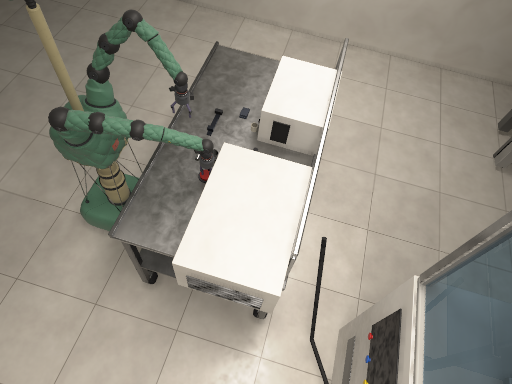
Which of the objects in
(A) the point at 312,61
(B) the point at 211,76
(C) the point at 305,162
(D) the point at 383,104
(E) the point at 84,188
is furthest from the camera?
(A) the point at 312,61

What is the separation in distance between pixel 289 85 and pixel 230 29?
8.071 feet

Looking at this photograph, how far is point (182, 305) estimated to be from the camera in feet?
8.509

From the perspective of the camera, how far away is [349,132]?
3.610m

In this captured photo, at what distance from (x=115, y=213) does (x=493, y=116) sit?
3.912 metres

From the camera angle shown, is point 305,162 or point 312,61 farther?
point 312,61

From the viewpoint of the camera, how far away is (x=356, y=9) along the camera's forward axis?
3994mm

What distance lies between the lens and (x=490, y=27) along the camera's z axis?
3.769 m

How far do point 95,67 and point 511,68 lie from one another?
4.308 m

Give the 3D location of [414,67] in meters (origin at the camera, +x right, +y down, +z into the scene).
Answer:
(1.837, -1.443, 4.238)

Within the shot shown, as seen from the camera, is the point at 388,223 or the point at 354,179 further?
the point at 354,179

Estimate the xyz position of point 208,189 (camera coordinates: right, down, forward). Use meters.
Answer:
(-0.229, -0.012, 1.761)

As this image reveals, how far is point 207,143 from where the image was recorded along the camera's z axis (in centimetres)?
188.8

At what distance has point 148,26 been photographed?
1.791m

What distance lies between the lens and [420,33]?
4.015 metres

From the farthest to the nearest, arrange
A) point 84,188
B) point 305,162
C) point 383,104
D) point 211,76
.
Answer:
1. point 383,104
2. point 84,188
3. point 211,76
4. point 305,162

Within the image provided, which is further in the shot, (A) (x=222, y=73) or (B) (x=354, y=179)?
(B) (x=354, y=179)

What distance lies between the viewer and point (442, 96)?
4018 mm

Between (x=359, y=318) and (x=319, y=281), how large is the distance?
12.66 inches

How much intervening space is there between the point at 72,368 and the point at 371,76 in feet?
12.687

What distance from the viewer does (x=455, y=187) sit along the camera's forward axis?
3.373 metres

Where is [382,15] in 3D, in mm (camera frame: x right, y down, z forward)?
(1373, -1916, 3970)

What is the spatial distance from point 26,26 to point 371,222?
4.146 metres
